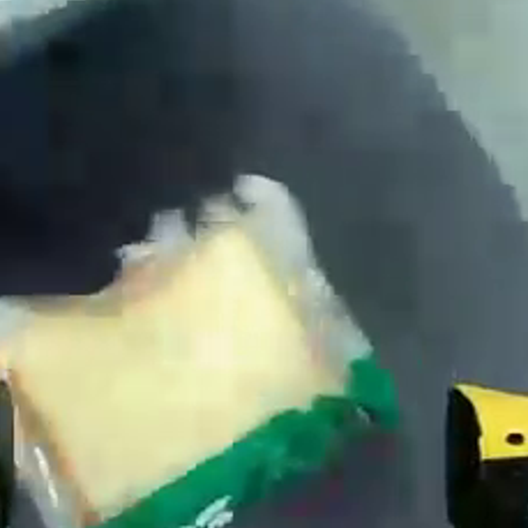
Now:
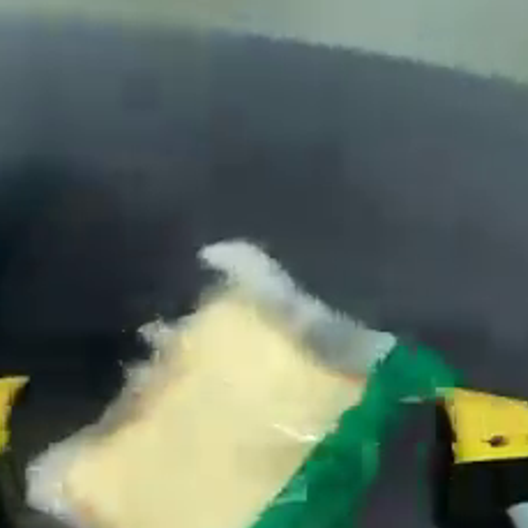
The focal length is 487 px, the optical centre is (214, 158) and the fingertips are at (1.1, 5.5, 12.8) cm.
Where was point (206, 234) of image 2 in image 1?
[261, 163]
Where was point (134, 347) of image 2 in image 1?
[142, 234]
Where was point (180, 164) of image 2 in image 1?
[280, 94]
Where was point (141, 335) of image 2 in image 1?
[154, 224]
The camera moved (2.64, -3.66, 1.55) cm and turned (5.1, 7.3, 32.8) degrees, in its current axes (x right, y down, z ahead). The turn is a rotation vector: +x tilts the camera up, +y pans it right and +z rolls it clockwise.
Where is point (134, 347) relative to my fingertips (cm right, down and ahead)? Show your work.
In image 1: (142, 234)
Lens distortion: too large to triangulate
Depth by eye ≈ 29.6 cm
Right of the camera ≈ -5.2 cm
Down from the camera ≈ 12.2 cm
From the fingertips = (right, down, depth) - fingertips = (-5.2, 12.2, 29.6) - (1.1, 5.5, 12.8) = (-6.3, 6.7, 16.8) cm
Between the fingers? no
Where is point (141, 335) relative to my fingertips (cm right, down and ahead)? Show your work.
In image 1: (154, 224)
Lens distortion: too large to triangulate
Depth by eye ≈ 30.1 cm
Right of the camera ≈ -4.8 cm
Down from the camera ≈ 11.5 cm
From the fingertips = (right, down, depth) - fingertips = (-4.8, 11.5, 30.1) - (1.1, 5.5, 12.8) = (-5.9, 6.0, 17.3) cm
Between the fingers? no
